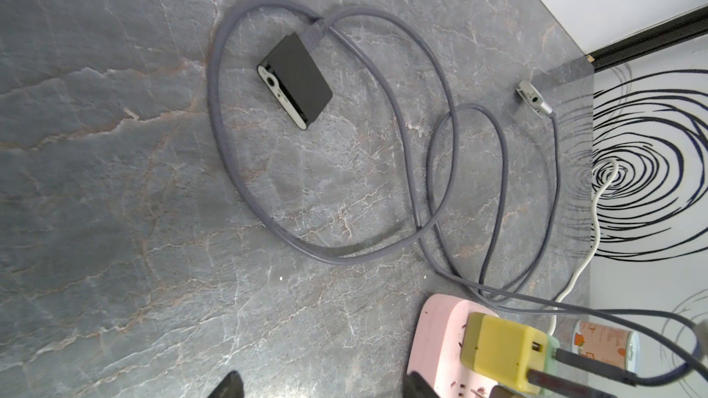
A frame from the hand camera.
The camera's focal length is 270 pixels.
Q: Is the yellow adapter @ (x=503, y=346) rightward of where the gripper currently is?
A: yes
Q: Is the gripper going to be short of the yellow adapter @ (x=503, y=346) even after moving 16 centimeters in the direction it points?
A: no
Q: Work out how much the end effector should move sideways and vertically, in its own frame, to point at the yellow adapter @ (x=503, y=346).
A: right by 12.8 centimeters, down by 6.8 centimeters
